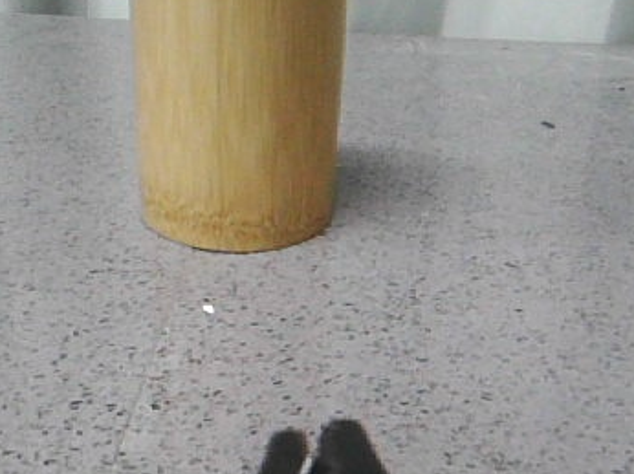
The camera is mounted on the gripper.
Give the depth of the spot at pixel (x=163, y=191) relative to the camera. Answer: 0.333 m
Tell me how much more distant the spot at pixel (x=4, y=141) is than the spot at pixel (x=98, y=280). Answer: 0.117 m
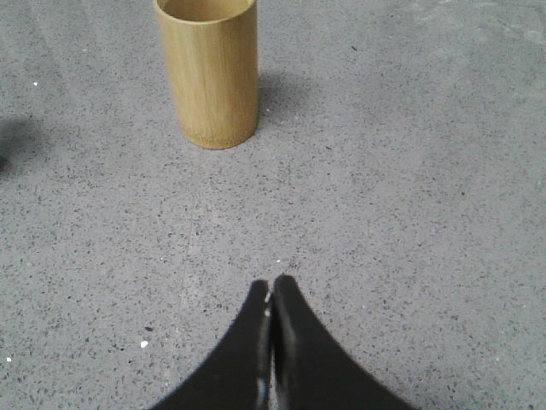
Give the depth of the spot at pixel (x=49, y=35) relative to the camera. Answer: 0.523 m
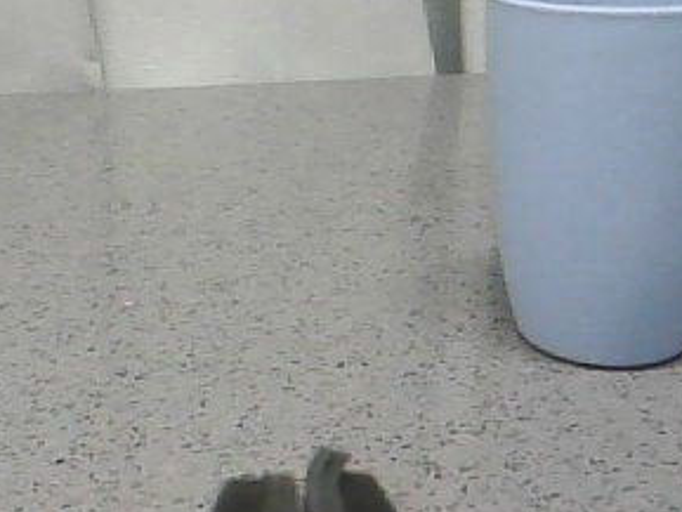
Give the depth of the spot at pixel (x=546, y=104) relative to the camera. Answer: 0.306 m
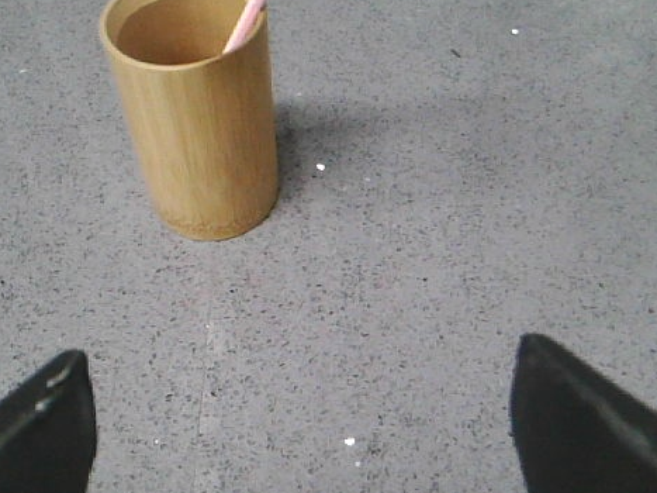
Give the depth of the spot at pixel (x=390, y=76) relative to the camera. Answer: 0.501 m
